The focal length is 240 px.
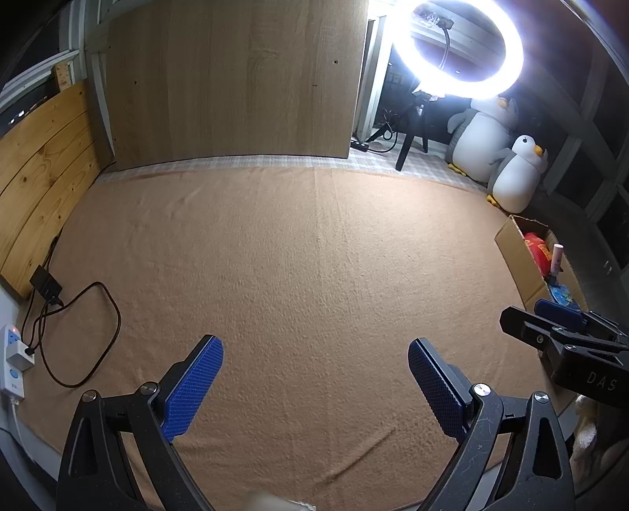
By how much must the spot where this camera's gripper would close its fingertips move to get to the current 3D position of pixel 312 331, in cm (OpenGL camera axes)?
(-0.4, -3.4, -12.5)

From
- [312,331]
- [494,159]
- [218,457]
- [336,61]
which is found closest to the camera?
[218,457]

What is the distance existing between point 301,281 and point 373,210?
18.2 cm

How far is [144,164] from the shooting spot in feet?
1.392

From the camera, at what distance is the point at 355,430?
0.642 feet

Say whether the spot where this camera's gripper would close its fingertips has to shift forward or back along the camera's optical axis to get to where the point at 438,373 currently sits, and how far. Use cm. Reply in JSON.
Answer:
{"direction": "back", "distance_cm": 5.2}

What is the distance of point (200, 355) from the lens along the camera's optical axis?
0.291 feet

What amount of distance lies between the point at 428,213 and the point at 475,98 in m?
0.386

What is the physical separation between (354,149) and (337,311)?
0.414 m

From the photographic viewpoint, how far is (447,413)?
0.065m

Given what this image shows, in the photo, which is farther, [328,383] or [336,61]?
[336,61]

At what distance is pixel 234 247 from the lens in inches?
12.27

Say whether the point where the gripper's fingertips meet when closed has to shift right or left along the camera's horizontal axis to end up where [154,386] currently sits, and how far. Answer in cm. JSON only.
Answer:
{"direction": "left", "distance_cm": 5.8}

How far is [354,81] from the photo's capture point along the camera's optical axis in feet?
1.184

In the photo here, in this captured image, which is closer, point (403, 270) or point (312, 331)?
point (312, 331)

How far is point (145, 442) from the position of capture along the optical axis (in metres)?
0.039

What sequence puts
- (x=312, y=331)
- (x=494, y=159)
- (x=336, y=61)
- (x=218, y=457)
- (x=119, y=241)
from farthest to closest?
(x=494, y=159) → (x=336, y=61) → (x=119, y=241) → (x=312, y=331) → (x=218, y=457)

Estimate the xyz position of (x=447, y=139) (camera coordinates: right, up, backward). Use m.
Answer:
(0.388, 0.379, -0.565)

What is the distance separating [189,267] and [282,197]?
0.184 meters

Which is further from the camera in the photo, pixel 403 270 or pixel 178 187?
pixel 178 187

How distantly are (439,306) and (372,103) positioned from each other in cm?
47.1

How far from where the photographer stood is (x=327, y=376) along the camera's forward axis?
0.228 meters

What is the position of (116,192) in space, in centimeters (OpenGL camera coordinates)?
(-42.3, 15.9, -36.4)

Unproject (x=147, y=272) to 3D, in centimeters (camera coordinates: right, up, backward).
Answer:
(-22.9, -0.7, -27.1)

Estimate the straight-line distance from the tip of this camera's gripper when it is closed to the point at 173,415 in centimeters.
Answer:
8.7

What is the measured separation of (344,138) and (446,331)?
1.339ft

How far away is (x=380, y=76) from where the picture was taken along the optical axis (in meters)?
0.410
